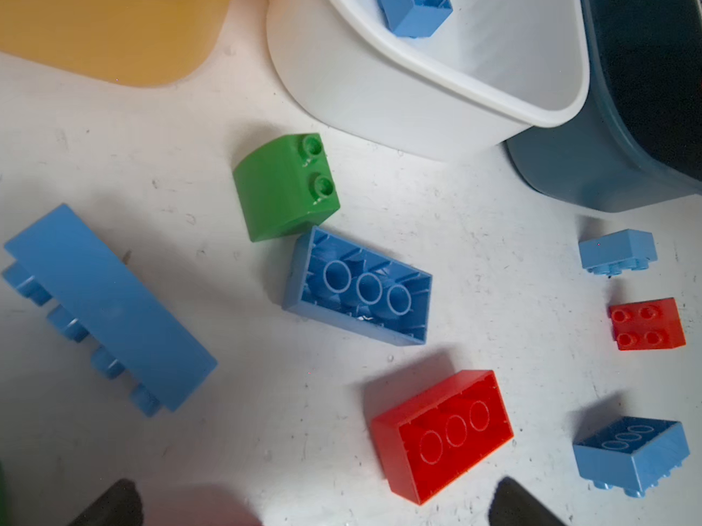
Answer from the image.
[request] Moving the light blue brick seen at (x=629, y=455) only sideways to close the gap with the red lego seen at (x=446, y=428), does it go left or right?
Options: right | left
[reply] left
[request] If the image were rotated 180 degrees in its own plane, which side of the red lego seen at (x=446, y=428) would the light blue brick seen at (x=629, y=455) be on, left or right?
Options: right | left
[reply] left
